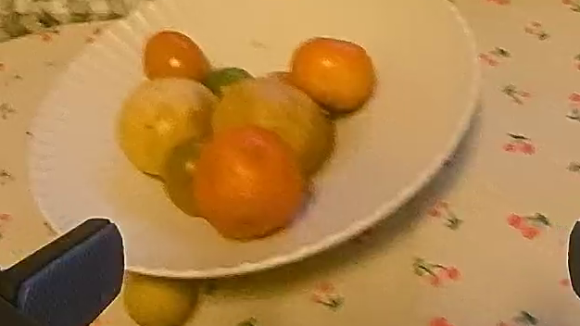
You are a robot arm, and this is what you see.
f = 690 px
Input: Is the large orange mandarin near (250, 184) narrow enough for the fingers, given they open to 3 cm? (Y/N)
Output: N
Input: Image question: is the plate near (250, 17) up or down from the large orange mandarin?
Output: up
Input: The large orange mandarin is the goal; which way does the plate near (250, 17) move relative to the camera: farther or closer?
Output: closer
